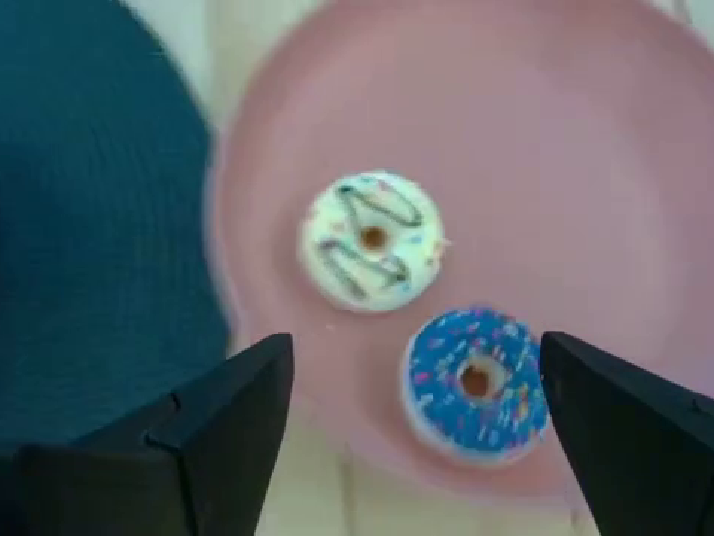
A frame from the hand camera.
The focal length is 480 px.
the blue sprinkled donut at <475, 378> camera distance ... 14.1 centimetres.
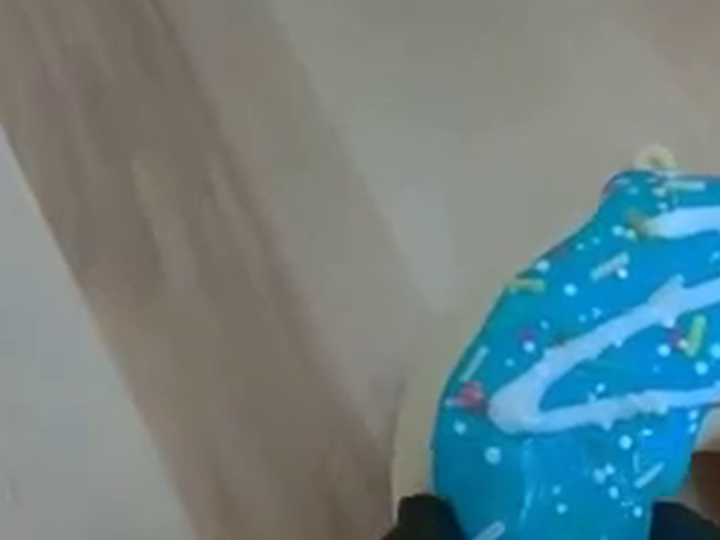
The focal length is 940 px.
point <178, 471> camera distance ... 12.4 centimetres.
